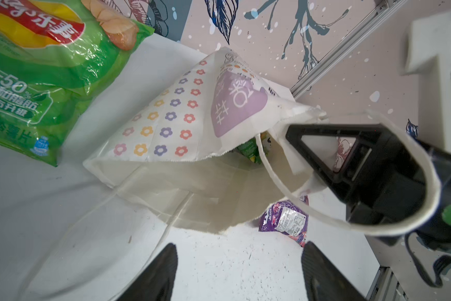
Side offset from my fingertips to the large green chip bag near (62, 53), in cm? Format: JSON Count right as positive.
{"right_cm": -19.5}

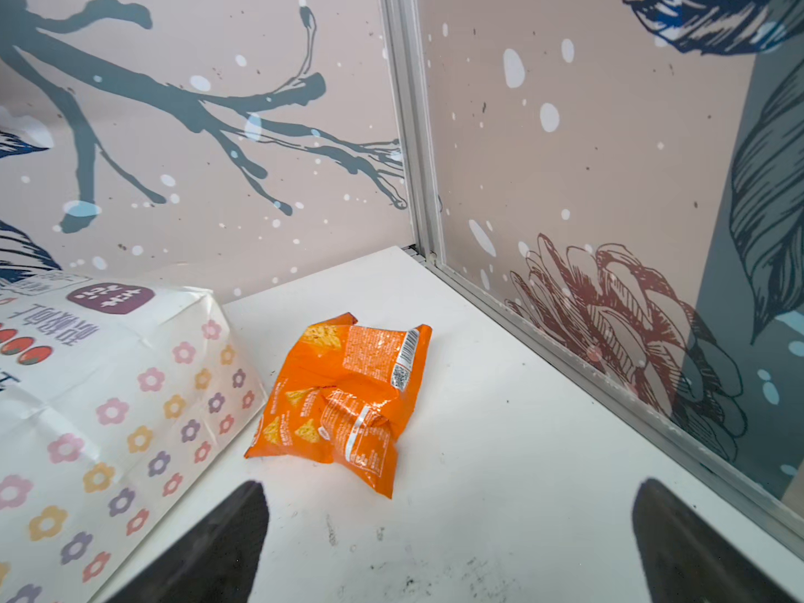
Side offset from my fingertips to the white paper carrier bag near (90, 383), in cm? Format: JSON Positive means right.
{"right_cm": -20.4}

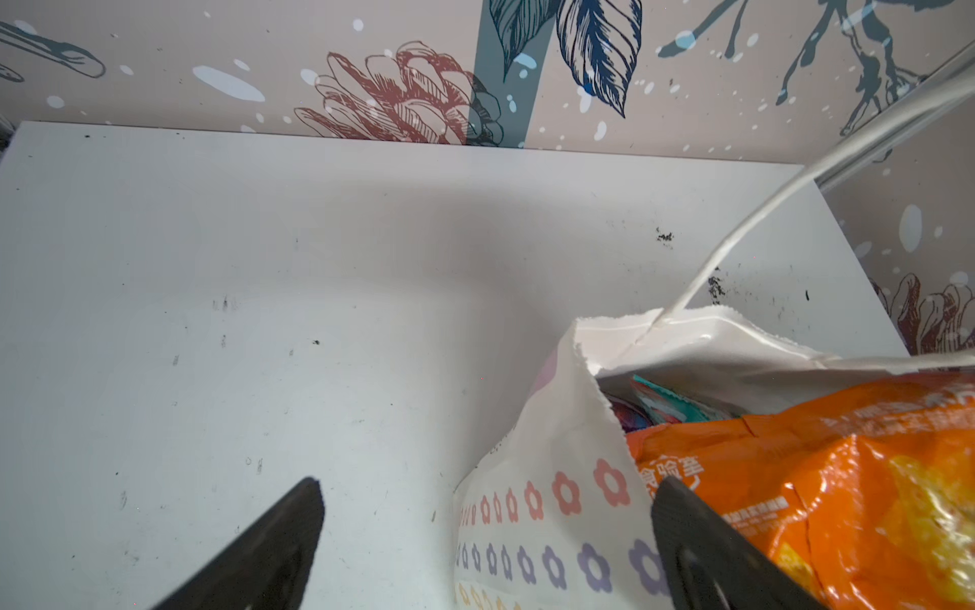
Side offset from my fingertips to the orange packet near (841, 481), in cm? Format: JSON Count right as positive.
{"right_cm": 12.7}

